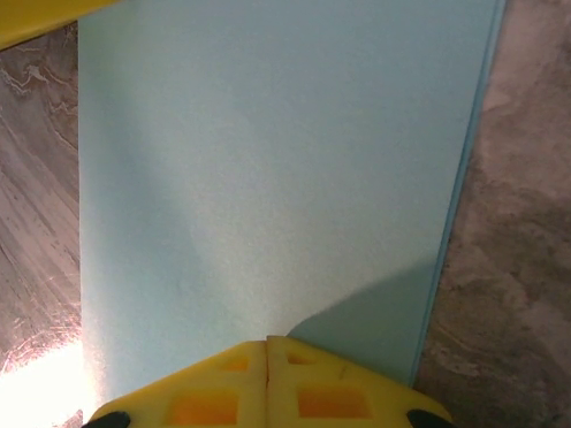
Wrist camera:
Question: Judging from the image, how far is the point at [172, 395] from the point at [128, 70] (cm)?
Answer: 7.2

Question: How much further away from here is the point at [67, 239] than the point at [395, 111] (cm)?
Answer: 7.6

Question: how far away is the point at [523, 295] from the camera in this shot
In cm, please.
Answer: 6.3

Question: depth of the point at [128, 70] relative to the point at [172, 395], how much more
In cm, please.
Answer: 3.2

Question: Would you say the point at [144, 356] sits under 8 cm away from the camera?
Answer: no

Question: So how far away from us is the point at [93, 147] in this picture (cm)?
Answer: 11.9

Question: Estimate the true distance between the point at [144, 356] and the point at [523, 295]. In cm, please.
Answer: 10.3

